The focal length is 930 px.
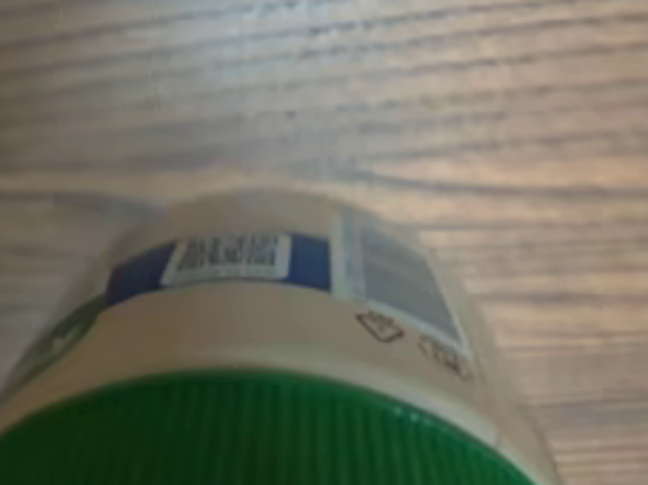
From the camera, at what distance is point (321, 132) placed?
24.8cm

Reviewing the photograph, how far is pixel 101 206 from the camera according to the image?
24.1cm

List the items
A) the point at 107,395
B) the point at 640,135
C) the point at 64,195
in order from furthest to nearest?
the point at 640,135
the point at 64,195
the point at 107,395

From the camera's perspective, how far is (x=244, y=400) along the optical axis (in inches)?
2.91

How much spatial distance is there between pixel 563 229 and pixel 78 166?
0.447 feet

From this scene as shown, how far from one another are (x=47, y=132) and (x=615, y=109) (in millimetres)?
154

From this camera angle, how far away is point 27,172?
0.23m

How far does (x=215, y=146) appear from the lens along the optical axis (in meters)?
0.24

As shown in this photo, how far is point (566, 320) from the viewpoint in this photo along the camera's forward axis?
0.28 m

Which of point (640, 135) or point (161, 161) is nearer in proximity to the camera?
point (161, 161)

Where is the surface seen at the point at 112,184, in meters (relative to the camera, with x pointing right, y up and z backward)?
(-0.056, 0.015, -0.240)

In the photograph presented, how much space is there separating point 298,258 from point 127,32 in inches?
5.76

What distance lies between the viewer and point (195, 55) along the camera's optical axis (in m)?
0.24

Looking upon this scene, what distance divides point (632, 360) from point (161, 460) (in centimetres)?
24.3

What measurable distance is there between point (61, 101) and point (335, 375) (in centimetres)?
17.3

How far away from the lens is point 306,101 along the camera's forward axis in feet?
0.81

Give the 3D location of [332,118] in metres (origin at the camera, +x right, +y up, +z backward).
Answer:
(0.002, 0.033, -0.248)

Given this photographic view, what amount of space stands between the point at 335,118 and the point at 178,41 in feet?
0.15

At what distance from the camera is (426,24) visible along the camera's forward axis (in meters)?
0.25

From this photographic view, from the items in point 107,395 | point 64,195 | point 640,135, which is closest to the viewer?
point 107,395

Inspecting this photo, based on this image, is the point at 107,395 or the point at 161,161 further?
the point at 161,161

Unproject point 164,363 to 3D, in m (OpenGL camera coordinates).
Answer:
(-0.014, -0.010, -0.079)
